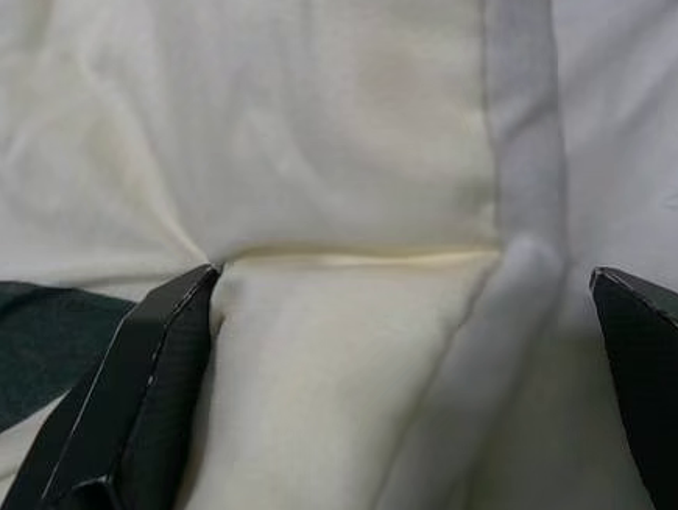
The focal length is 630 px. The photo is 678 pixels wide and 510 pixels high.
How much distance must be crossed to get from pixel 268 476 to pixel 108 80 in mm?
79

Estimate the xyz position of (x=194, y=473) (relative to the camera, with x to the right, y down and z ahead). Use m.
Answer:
(-0.019, 0.029, 0.087)

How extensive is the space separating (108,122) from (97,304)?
0.034 metres

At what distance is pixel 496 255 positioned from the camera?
8.4 centimetres

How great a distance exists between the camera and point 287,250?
0.097 metres

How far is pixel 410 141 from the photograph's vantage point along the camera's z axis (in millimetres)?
81

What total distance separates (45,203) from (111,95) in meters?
0.026

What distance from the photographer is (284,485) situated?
0.252ft

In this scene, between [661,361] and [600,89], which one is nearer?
[661,361]

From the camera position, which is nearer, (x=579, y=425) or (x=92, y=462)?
(x=92, y=462)

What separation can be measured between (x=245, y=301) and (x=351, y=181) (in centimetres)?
2.5

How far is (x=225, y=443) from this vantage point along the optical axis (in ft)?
0.280

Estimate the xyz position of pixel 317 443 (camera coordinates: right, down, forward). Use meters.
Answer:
(-0.003, 0.022, 0.077)

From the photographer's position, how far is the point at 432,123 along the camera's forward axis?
0.081 metres

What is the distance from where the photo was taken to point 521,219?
85mm

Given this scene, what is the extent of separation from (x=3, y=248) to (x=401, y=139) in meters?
0.088

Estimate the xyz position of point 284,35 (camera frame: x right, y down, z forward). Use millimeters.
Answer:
(-8, -30, 85)

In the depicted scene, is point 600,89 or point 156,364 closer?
point 156,364

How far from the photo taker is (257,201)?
96mm

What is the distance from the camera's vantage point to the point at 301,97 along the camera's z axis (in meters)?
0.085
